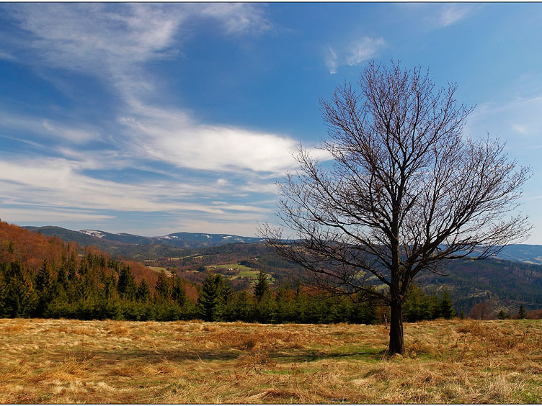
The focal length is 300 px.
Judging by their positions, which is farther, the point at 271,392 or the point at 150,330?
the point at 150,330

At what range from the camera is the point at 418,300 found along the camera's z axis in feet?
108

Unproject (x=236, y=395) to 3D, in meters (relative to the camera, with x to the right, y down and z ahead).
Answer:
(-0.61, 3.38, 5.20)

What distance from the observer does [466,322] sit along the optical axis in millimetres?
18479

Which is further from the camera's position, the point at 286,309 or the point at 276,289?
the point at 276,289

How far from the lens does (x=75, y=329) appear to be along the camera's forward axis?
50.3 feet

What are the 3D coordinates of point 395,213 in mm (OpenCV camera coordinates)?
(3779, 331, 9001)

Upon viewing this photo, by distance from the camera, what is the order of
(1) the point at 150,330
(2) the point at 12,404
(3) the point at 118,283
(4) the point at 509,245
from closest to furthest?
(2) the point at 12,404 < (4) the point at 509,245 < (1) the point at 150,330 < (3) the point at 118,283

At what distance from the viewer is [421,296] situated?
3326 cm

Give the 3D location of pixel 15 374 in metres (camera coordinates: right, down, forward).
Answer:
(-5.98, 4.04, 7.01)

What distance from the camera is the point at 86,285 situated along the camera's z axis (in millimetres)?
64773

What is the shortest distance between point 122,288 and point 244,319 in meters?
41.5

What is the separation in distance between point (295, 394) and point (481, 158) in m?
7.92

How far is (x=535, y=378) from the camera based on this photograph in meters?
5.42

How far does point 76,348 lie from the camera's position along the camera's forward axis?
1099 cm

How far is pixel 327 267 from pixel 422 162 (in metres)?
4.37

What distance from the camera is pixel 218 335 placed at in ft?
47.7

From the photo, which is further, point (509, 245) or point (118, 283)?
point (118, 283)

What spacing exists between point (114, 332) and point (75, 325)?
457 cm

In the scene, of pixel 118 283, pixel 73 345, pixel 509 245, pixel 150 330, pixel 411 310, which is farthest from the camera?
pixel 118 283

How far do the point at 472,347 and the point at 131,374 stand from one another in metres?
11.1

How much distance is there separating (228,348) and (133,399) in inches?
273

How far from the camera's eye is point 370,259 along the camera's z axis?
9.28m
